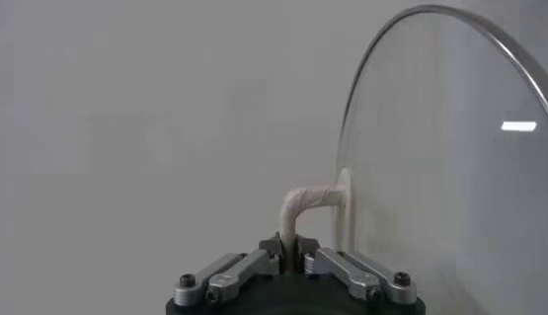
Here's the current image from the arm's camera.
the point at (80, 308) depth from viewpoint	60.7 cm
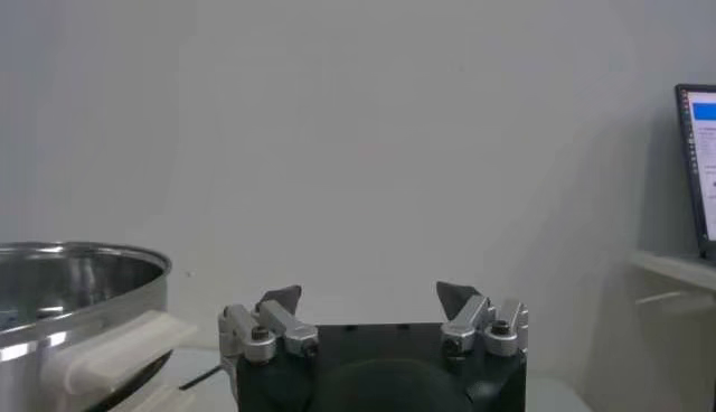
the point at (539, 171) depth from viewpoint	57.2 cm
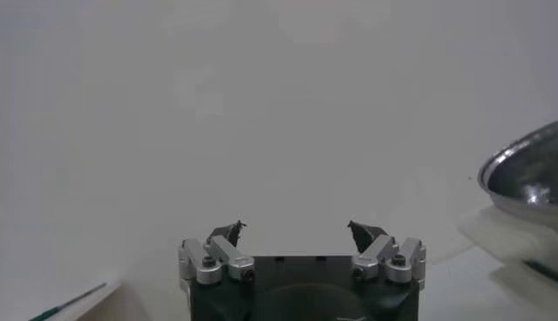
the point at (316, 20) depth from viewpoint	55.1 cm
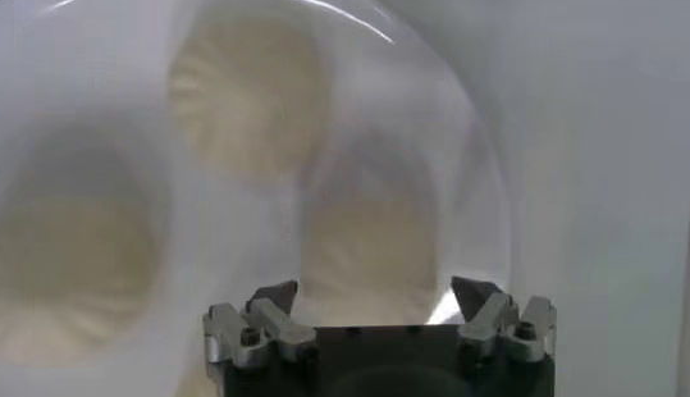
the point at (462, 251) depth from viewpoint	26.0 cm
